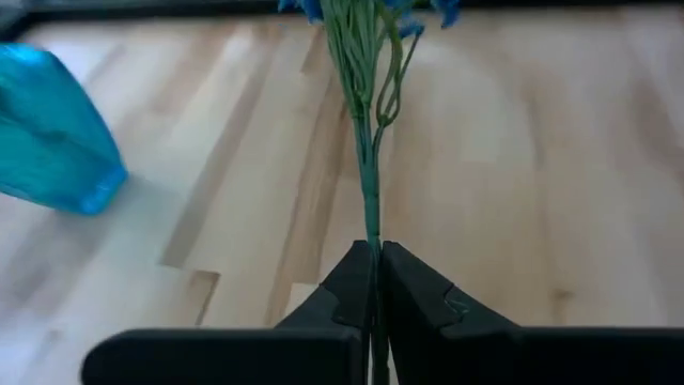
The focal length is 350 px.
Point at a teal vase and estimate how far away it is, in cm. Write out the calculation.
Position in the image: (62, 170)
Opposite edges: (63, 65), (63, 210)
Apparent size = 210 − 65 = 145 px
Actual size ≈ 9.2 cm
Depth = focal length × actual size ÷ apparent size = 350 × 9.2 ÷ 145 = 22.2 cm
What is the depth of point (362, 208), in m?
0.211
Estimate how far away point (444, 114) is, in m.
0.247
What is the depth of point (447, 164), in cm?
22.2
